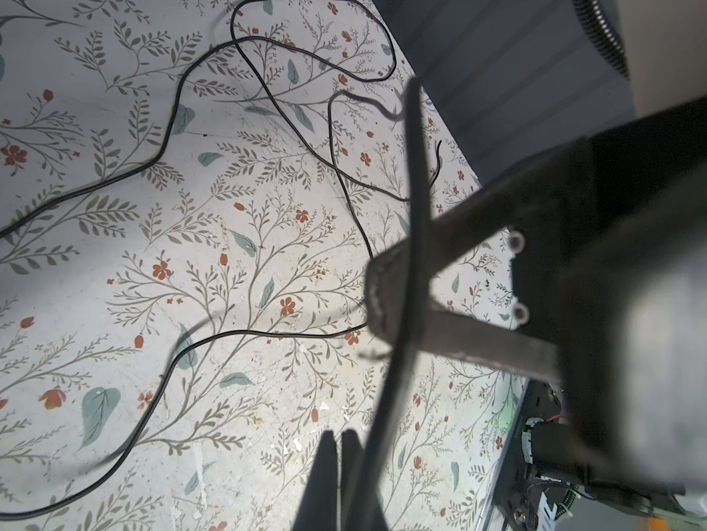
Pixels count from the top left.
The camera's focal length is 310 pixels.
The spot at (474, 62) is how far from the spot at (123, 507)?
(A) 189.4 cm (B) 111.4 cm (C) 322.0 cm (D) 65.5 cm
(D) 65.5 cm

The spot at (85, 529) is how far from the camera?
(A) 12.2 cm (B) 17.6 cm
(B) 17.6 cm

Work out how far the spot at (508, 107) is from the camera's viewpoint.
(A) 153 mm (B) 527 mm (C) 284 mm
(B) 527 mm

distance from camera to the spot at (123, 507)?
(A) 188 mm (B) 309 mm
(A) 188 mm

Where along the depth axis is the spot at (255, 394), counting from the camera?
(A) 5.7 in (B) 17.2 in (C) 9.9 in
(C) 9.9 in

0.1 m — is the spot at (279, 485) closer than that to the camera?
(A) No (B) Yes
(A) No

